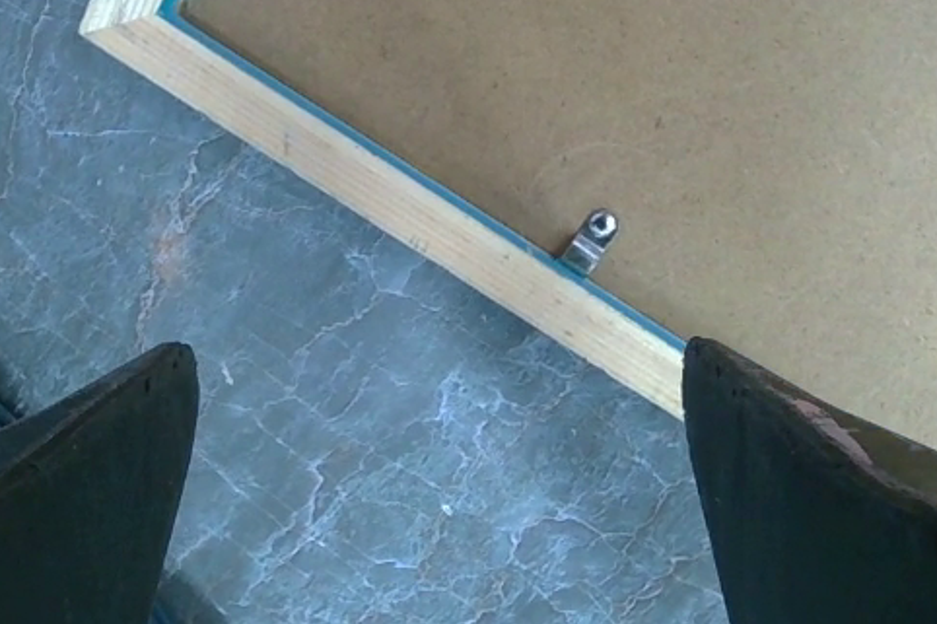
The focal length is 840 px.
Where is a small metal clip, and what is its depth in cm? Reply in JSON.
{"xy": [595, 234], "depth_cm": 19.8}
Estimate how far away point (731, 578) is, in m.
0.12
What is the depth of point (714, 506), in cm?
13.3
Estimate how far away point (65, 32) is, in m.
0.22
